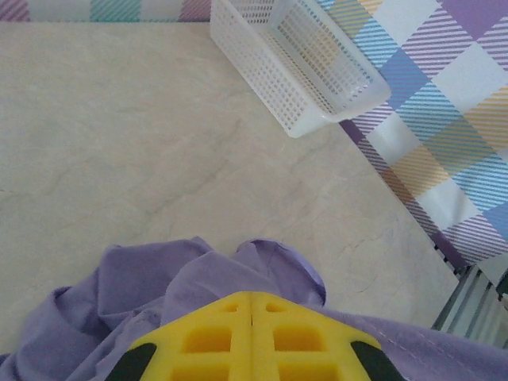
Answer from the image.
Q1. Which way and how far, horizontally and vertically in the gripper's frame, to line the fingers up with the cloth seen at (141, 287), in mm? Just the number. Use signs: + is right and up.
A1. [-108, -150]

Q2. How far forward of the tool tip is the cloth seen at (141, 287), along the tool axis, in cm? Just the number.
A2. 16.9

